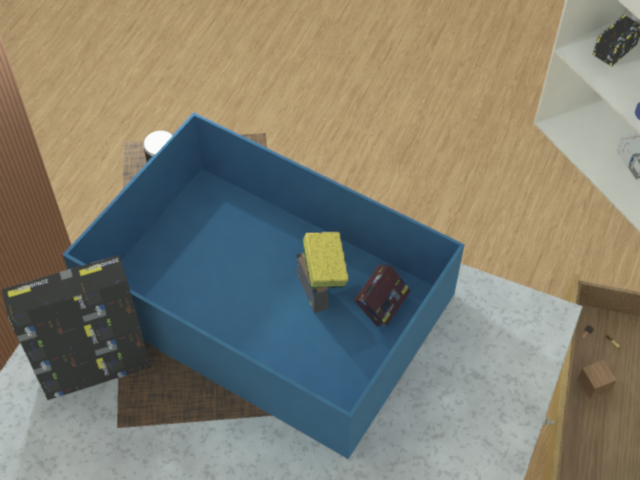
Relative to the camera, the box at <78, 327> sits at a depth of 1.7 m.
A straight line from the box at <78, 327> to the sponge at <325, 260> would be 0.5 m long.
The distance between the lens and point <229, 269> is 2.0 m.
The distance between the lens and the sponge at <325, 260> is 1.9 m.
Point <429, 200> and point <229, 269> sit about 1.2 m from each other.
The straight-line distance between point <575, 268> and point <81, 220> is 1.4 m.
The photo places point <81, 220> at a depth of 3.0 m.
